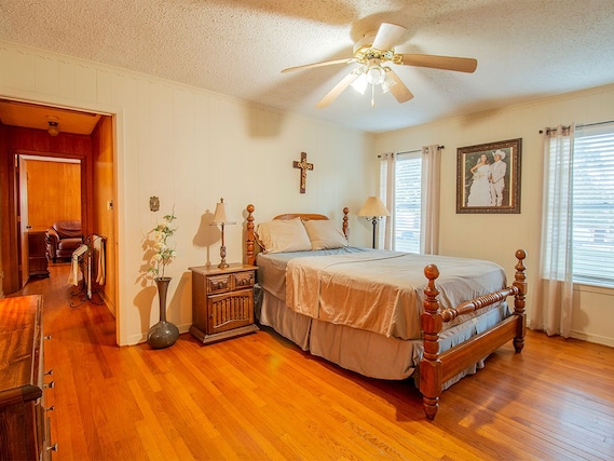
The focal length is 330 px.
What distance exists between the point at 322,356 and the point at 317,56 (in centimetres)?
251

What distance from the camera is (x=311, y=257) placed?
10.8ft

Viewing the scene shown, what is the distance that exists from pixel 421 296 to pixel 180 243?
245 cm

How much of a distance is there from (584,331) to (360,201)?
311cm

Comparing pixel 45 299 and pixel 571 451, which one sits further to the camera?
pixel 45 299

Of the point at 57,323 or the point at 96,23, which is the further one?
the point at 57,323

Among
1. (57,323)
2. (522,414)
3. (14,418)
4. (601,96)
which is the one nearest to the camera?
(14,418)

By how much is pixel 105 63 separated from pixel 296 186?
91.8 inches

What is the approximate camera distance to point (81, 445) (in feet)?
5.98

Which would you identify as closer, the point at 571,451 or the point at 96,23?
the point at 571,451

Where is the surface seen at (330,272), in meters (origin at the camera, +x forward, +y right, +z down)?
(2.75, 0.20, 0.35)

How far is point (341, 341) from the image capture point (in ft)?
8.87

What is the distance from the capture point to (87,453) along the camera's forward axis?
1.76 m

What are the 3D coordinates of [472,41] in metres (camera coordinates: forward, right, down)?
(2.41, 1.21, -1.39)

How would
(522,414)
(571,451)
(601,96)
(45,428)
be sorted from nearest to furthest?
(45,428)
(571,451)
(522,414)
(601,96)

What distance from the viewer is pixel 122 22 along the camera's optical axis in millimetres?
2274

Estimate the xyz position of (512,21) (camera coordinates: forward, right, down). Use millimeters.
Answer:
(2145, 1346, -1373)

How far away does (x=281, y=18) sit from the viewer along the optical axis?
2.18 meters

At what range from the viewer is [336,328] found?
2.75m

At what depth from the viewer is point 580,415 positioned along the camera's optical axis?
2080 millimetres

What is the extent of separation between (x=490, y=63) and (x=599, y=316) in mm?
2700

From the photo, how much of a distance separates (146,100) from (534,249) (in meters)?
4.32

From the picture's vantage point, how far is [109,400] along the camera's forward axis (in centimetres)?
226
